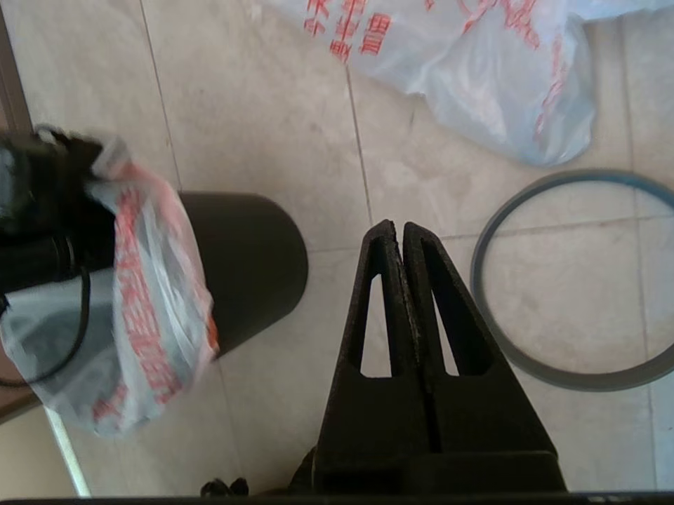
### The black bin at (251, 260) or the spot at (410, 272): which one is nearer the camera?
spot at (410, 272)

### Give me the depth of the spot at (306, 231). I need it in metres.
0.630

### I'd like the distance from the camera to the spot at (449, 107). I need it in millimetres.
462

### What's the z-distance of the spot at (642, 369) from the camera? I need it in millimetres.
481

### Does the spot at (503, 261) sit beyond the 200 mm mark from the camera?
Yep.

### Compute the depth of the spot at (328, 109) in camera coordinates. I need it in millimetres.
576

